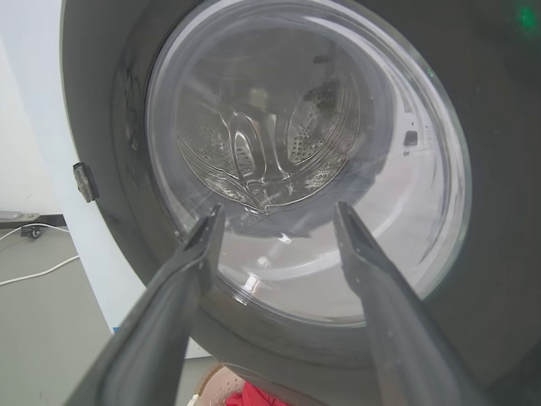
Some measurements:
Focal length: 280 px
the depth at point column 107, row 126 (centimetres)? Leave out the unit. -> 32
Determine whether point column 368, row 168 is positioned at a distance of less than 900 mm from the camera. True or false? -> True
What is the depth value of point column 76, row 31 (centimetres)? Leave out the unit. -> 27
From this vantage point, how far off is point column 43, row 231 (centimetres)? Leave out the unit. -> 102
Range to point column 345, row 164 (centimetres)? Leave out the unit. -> 45
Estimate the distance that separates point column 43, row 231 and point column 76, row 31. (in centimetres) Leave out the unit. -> 101
